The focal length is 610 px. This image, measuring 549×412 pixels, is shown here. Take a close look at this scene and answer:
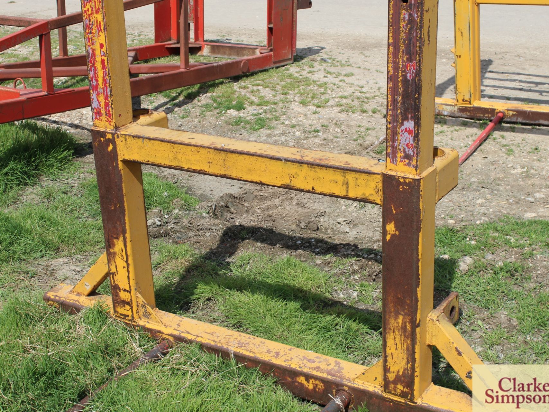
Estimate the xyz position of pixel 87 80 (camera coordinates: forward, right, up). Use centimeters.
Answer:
(680, -210, 140)

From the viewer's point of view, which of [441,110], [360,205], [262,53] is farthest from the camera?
[262,53]

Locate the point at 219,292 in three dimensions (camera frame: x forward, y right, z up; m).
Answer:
(3.01, -0.27, -0.43)

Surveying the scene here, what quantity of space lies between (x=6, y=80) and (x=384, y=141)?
3774 mm

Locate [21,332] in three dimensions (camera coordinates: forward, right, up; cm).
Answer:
(253, -105, -53)

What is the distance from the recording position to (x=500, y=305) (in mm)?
2877

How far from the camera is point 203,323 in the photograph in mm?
2557

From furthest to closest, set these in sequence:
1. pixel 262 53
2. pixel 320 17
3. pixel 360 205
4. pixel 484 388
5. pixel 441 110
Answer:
pixel 320 17, pixel 262 53, pixel 441 110, pixel 360 205, pixel 484 388

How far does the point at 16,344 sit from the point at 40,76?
3697 millimetres

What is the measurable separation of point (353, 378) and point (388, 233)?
61 cm

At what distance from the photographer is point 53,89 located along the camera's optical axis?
4729mm

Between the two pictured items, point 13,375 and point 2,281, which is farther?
point 2,281

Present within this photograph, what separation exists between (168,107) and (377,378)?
178 inches

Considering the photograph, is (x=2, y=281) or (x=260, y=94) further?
(x=260, y=94)

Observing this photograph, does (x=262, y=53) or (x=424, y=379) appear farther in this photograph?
(x=262, y=53)

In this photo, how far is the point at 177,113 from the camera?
5.99 metres

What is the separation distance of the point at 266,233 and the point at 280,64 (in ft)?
13.4

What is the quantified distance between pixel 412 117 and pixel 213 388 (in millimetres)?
1222

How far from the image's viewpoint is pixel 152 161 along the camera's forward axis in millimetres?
2279

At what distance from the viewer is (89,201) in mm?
4066

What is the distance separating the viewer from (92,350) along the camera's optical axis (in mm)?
2447

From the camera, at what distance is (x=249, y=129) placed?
5.43 meters

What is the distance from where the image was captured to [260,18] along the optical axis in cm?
1085
